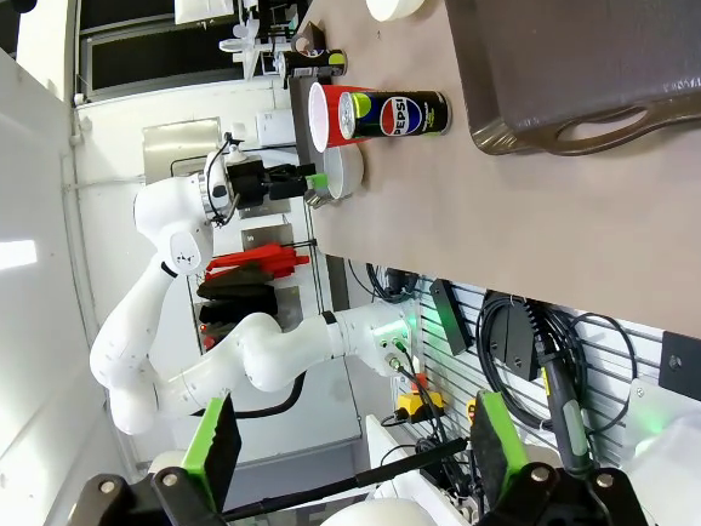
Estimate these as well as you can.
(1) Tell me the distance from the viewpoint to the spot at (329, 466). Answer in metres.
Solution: It's about 4.70 m away.
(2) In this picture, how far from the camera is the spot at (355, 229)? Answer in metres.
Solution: Approximately 0.86 m.
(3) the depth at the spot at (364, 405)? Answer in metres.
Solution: Roughly 4.50 m.
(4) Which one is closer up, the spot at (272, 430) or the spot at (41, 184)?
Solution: The spot at (41, 184) is in front.
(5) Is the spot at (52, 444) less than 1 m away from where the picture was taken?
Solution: no
